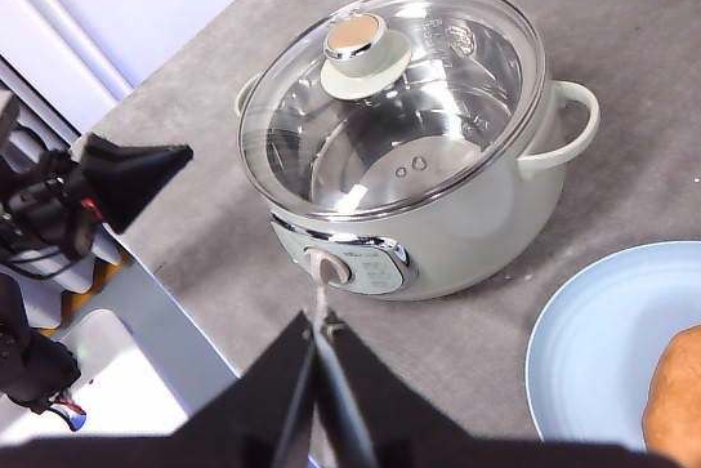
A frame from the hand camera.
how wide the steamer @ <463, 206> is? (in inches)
9.6
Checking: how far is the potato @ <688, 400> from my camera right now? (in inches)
12.5
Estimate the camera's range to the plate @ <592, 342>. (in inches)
16.0
